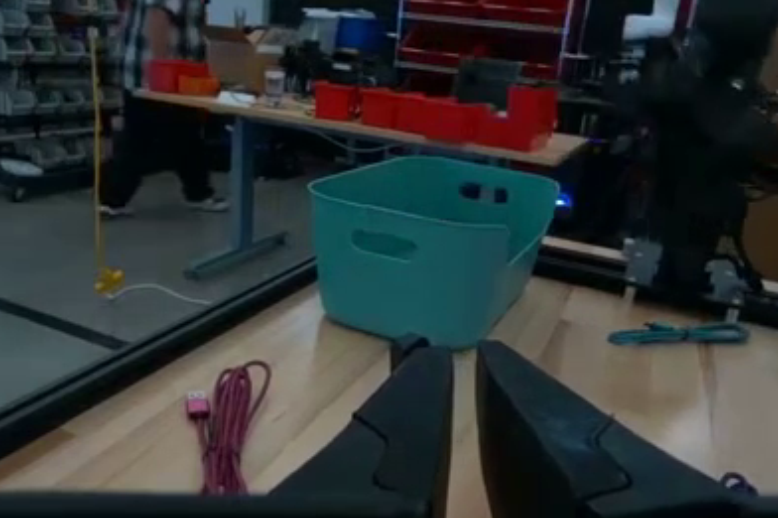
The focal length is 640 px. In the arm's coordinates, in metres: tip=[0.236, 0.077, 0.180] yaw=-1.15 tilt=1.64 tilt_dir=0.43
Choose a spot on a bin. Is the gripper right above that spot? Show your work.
Bin: at (431, 249)
Where the gripper would land: below the picture
Offset right in the picture ≈ 0.012 m
Offset up in the picture ≈ 0.392 m
Picture right, in the arm's axes = (cos(yaw), sin(yaw)) = (cos(-1.15), sin(-1.15)) = (0.408, -0.913)
Picture up, in the arm's axes = (-sin(yaw), cos(yaw)) = (0.913, 0.408)
Move = offset right × picture right + offset up × picture up = 0.012 × (0.408, -0.913) + 0.392 × (0.913, 0.408) = (0.363, 0.149) m
Goal = tip + move = (0.236, 0.077) + (0.363, 0.149) = (0.599, 0.226) m
Length of the move = √(0.363² + 0.149²) = 0.392 m
Lined up (within 0.02 m)? 0.392 ≥ 0.02, so no
